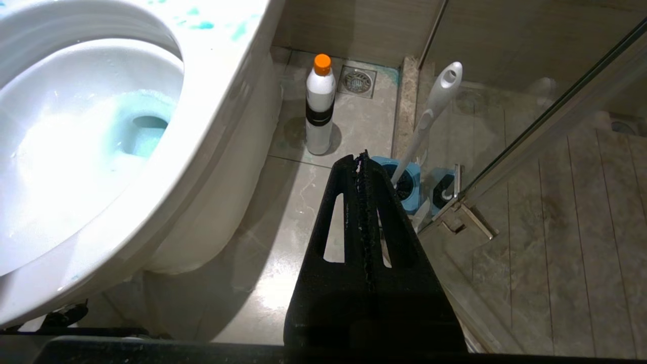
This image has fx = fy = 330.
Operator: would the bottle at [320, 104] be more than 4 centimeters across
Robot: yes
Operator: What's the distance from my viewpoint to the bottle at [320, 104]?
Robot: 0.639 meters
